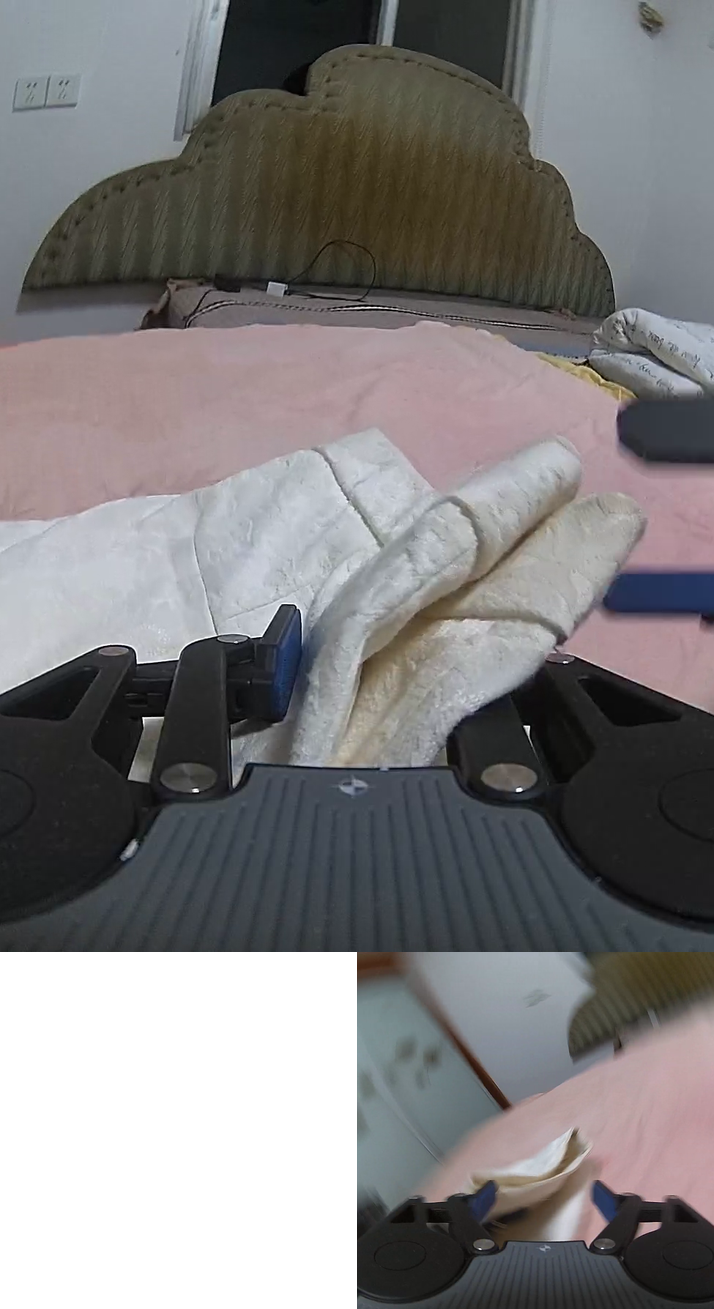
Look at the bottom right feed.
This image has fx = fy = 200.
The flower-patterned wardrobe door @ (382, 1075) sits one hundred six centimetres from the camera.
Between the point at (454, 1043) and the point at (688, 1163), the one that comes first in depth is the point at (688, 1163).
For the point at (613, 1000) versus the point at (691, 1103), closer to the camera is the point at (691, 1103).
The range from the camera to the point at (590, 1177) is twenty-three centimetres.
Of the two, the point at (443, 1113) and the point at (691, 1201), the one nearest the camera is the point at (691, 1201).
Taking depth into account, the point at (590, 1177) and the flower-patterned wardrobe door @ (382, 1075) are one hundred forty-two centimetres apart.
